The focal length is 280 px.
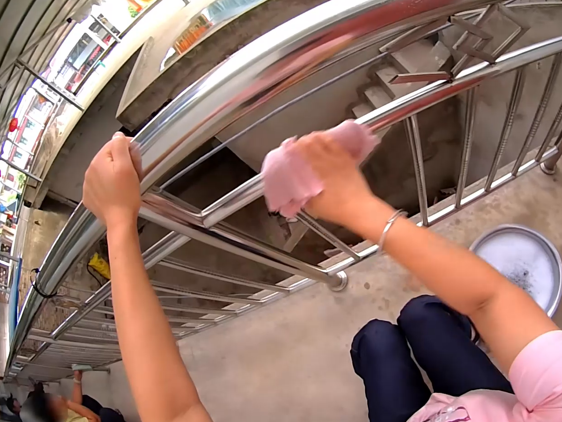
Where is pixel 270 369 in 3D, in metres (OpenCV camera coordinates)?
(-0.072, 0.655, 1.046)

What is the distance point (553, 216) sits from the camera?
0.673m

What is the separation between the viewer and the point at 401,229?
0.313 metres

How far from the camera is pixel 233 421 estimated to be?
41.31 inches

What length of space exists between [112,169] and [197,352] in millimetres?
1314

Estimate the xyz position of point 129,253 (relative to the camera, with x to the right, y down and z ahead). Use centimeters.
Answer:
(-16.2, 4.2, 26.4)

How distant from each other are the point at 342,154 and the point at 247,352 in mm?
1080

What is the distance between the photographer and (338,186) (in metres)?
0.355

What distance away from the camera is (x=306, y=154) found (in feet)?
1.197

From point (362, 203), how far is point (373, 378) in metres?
0.381

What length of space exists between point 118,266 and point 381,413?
0.556 metres

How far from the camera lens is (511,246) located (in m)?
0.694

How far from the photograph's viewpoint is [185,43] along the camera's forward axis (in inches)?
240.39

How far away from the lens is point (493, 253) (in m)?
0.736

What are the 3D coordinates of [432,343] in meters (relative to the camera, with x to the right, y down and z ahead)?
(0.302, 0.279, 0.472)

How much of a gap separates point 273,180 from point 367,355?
15.82 inches

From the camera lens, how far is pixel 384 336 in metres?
0.498
